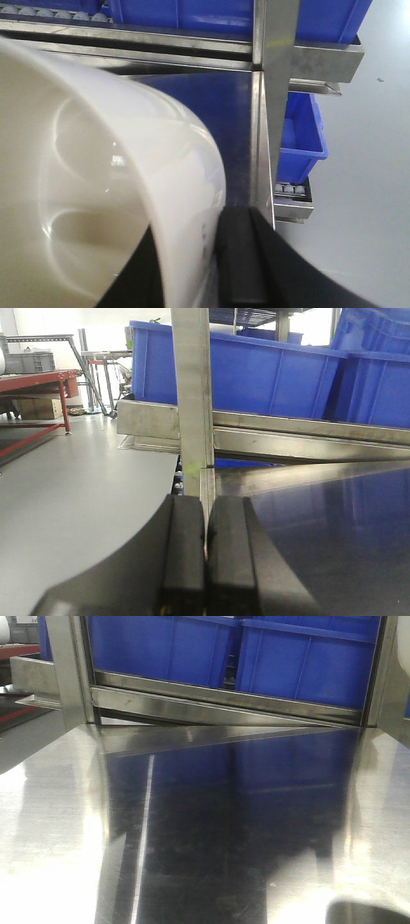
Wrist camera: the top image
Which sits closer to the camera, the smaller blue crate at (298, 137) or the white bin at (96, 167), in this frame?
the white bin

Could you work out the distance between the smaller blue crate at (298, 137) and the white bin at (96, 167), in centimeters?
approx. 109.2 centimeters

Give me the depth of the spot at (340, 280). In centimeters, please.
approx. 106.6 centimeters

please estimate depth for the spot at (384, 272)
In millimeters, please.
approx. 1058 millimeters

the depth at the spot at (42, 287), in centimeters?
approx. 15.3 centimeters

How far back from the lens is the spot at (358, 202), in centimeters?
approx. 124.1 centimeters

